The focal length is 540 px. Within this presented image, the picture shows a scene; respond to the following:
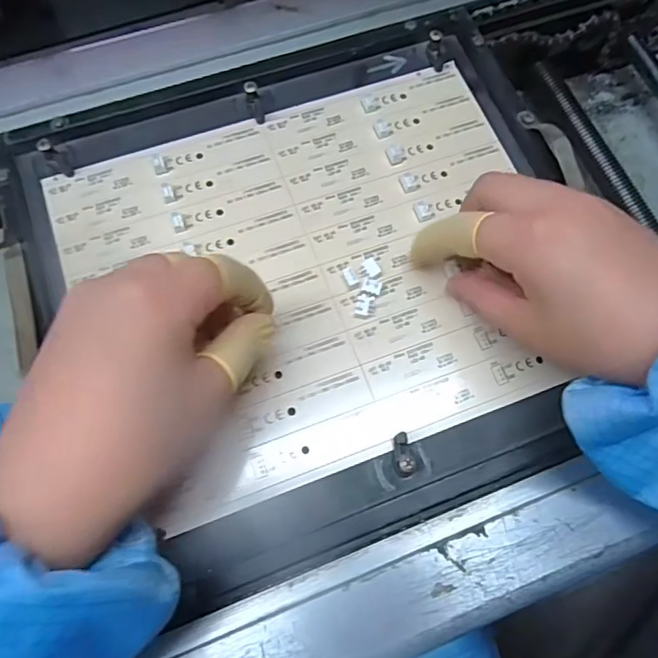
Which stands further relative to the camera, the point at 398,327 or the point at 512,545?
the point at 398,327

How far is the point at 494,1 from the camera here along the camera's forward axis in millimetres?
360

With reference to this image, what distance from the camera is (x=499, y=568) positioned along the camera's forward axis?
237 millimetres

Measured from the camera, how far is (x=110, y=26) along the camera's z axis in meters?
0.338

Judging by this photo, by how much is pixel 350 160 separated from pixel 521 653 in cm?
95.8

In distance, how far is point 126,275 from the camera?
0.179 m

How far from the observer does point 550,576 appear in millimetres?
237

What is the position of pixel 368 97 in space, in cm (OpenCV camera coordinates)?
(2.4, -14.1, 32.5)

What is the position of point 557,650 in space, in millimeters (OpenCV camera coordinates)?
(382, 538, 897)

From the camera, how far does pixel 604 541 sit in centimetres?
24.2

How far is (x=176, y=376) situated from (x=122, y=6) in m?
0.284

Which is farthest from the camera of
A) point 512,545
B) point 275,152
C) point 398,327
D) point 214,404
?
point 275,152

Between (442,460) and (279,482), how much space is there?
0.080m

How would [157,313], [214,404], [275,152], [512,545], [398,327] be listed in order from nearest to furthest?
[157,313], [214,404], [512,545], [398,327], [275,152]

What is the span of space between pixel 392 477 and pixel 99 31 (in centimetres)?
32.2

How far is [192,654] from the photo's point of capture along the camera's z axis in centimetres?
22.5

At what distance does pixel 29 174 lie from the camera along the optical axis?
0.302 metres

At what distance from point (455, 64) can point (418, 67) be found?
0.023 m

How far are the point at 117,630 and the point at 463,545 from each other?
14.7 centimetres

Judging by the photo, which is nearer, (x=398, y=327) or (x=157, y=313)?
(x=157, y=313)

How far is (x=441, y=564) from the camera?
23.7 centimetres

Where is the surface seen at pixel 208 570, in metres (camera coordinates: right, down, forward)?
(-0.053, 0.106, 0.235)
